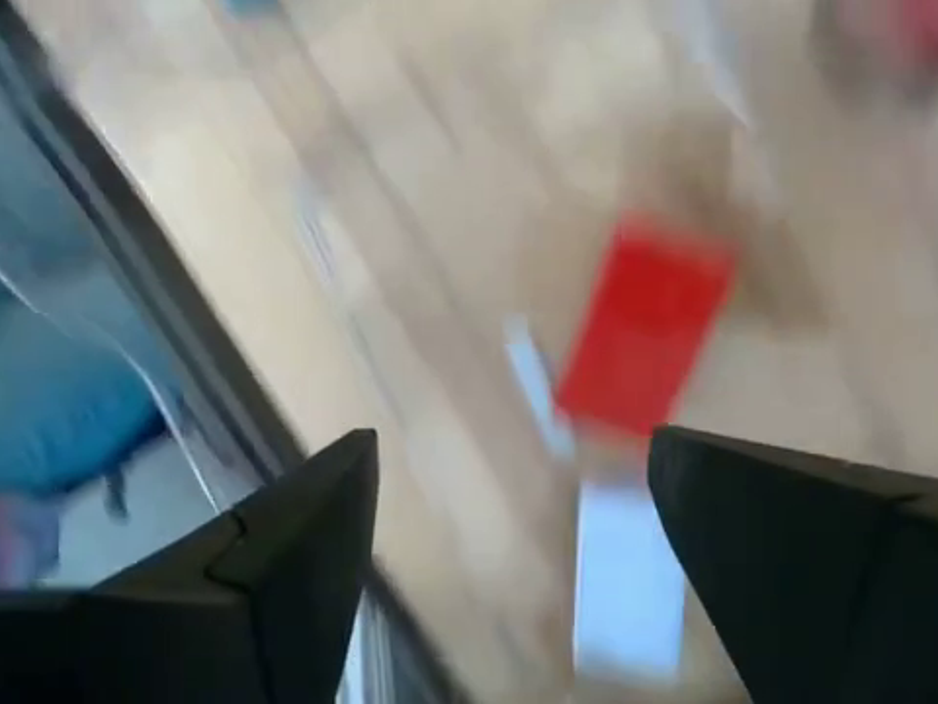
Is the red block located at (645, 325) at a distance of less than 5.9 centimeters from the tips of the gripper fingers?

No.

